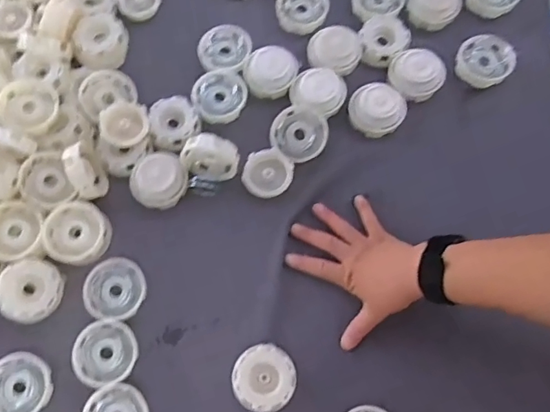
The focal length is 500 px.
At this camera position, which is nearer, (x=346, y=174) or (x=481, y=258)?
(x=481, y=258)

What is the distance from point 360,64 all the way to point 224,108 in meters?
0.17

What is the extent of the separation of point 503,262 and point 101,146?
1.341ft

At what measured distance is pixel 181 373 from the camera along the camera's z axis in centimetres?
49.5

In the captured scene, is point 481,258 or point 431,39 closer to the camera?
point 481,258

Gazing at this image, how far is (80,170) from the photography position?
50.3 cm

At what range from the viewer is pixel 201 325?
1.655 ft

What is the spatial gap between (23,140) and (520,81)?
0.54 meters

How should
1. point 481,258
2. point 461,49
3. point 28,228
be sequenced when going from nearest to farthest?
point 481,258 → point 28,228 → point 461,49

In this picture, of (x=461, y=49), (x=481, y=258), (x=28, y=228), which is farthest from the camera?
(x=461, y=49)

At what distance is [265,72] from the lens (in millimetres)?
570

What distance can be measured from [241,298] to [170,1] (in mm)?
383

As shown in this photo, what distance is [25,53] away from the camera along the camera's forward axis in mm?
553

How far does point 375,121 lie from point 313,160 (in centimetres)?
7.7

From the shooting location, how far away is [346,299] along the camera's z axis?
505 mm

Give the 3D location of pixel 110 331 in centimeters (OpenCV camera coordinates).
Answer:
(-16.4, 12.5, 48.7)

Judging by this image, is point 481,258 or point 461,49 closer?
point 481,258

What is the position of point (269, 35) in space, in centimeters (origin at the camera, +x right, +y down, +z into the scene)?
(-0.7, -20.8, 61.5)

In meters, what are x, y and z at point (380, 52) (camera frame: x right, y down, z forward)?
(0.120, -0.174, 0.581)

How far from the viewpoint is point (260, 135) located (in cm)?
60.1

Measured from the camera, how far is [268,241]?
0.52m

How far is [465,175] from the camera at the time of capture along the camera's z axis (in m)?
0.56

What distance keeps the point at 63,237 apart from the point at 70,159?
81 millimetres
